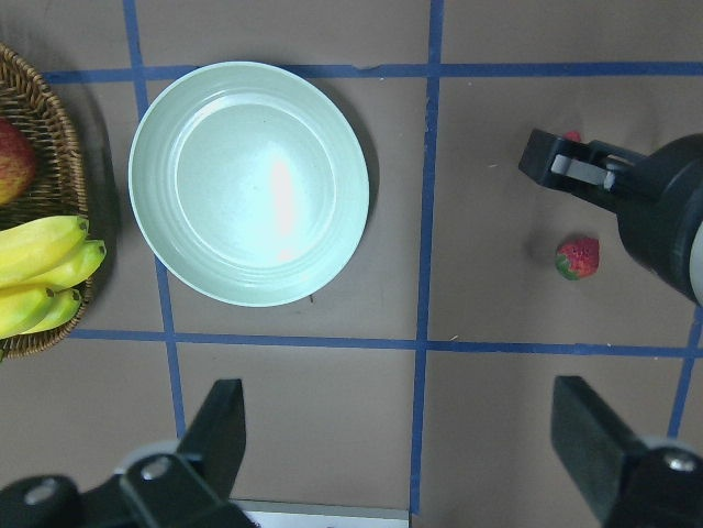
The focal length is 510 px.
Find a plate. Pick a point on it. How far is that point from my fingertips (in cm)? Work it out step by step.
Where the fingertips would meet: pixel (397, 387), depth ≈ 15.9 cm
Plate: pixel (249, 178), depth ≈ 42.8 cm
Ahead = object depth - fingertip depth = 42.8 - 15.9 = 26.9 cm
Right of the fingertips ≈ -10.3 cm
Down from the fingertips ≈ -10.8 cm
Straight-line distance = √(ahead² + right² + down²) = √(26.9² + (-10.3)² + (-10.8)²) = 30.8 cm
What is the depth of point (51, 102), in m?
0.389
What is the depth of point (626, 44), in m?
0.380
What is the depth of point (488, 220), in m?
0.429
